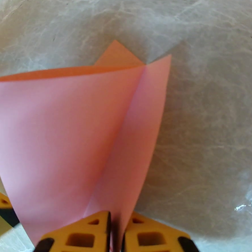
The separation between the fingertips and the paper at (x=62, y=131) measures 2.0 inches.
